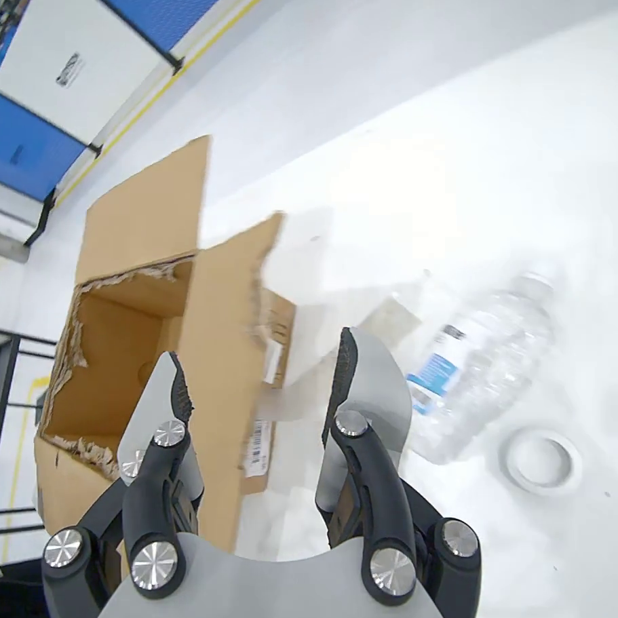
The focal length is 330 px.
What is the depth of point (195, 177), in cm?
31.4
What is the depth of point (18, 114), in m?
2.96
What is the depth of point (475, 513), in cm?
26.1
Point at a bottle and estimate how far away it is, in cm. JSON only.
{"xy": [480, 362], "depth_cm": 25.0}
